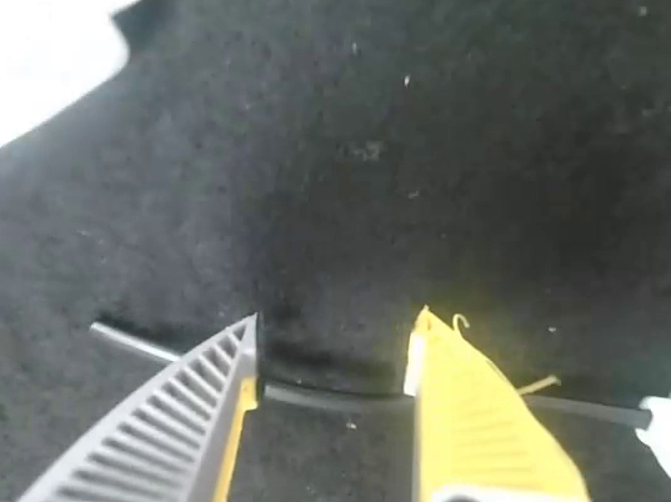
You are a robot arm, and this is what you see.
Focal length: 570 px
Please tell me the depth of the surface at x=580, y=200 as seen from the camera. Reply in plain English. 11.7 centimeters, roughly.
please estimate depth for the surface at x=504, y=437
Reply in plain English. It's roughly 9.0 centimeters from the lens.
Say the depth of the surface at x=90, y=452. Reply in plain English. Roughly 8.4 centimeters.
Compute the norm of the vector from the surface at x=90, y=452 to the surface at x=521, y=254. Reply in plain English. Just about 8.9 centimeters.
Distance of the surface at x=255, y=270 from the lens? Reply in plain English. That's 11.9 centimeters.
